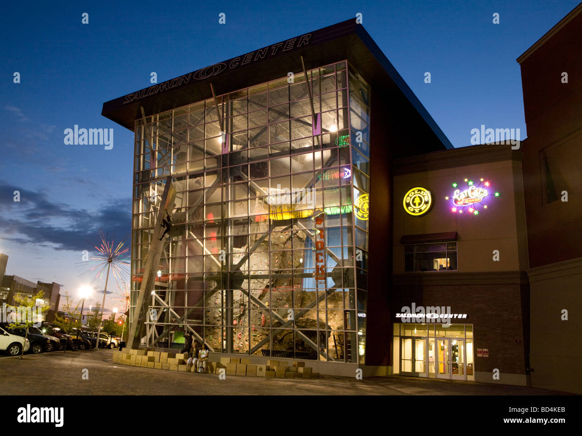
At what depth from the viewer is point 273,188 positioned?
30844 millimetres

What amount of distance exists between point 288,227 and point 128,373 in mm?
12998

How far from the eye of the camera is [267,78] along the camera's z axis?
32126mm

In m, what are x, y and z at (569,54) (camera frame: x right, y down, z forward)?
(14.22, -8.34, 24.09)

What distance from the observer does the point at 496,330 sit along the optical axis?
90.3 ft

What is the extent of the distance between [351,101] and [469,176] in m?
9.13

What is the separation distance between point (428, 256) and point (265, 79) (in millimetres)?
16179

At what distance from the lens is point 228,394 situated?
15478mm

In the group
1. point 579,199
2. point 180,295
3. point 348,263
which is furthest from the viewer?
point 180,295

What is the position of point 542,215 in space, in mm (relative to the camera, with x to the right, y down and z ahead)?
(14037, -115, 26322)

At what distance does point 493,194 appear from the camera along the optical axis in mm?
29619

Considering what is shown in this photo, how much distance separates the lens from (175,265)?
3425cm

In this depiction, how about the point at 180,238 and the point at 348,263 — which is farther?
the point at 180,238

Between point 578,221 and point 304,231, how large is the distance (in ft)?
47.5

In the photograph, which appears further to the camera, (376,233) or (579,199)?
(376,233)

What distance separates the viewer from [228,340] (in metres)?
30.7

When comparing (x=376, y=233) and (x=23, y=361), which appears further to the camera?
(x=376, y=233)

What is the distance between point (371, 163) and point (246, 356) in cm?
1469

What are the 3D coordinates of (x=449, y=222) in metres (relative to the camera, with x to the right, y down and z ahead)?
(10.32, 0.28, 30.78)

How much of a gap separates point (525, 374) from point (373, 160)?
15.3 metres

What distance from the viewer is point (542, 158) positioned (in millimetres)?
26509

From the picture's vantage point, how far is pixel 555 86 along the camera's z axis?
2512 centimetres

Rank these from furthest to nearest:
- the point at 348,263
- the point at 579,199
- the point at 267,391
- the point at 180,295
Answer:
the point at 180,295, the point at 348,263, the point at 579,199, the point at 267,391
